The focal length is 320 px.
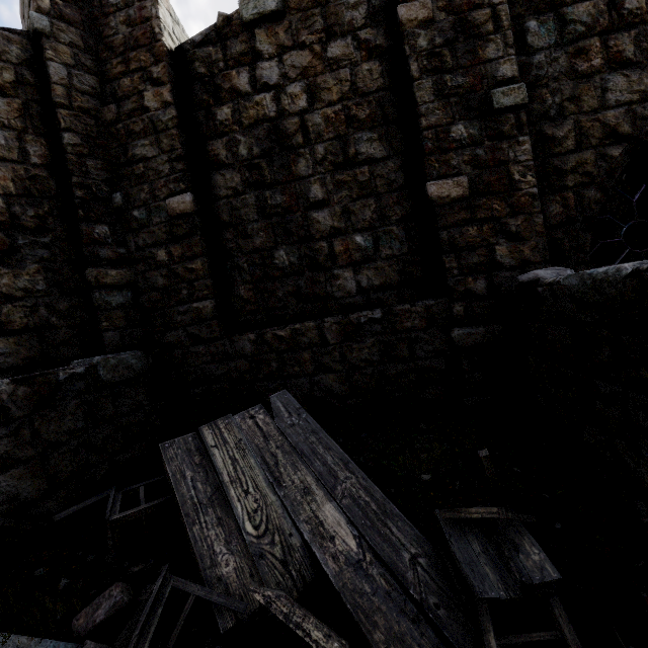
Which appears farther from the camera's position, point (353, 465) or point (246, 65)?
point (246, 65)

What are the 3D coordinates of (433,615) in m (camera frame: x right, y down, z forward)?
(0.71, 1.88, 2.10)

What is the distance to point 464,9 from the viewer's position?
13.6ft

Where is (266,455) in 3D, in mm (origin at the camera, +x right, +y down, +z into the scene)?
(-557, 1277, 3156)

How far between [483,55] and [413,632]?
235 inches

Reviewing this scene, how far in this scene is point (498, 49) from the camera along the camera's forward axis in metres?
4.13

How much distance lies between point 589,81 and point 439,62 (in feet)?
6.60

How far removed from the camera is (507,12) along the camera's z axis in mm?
4090

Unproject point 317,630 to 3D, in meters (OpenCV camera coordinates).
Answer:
(-0.03, 1.52, 1.61)

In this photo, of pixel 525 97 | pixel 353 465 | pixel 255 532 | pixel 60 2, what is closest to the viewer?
pixel 255 532

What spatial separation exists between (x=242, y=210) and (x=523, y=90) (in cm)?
412

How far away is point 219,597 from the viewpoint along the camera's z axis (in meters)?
2.12

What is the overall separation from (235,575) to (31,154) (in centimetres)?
604

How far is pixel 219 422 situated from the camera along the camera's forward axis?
11.6ft

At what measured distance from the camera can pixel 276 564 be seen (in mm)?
2355

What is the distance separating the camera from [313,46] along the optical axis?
4.82 meters

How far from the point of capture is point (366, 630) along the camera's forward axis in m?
2.04

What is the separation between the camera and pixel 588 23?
4.26m

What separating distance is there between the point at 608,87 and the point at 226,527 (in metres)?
6.76

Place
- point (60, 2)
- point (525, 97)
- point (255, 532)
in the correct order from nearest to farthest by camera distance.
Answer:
1. point (255, 532)
2. point (525, 97)
3. point (60, 2)

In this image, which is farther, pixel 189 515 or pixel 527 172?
pixel 527 172

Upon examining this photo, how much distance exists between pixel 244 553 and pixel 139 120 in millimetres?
5969

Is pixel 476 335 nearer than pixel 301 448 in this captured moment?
No
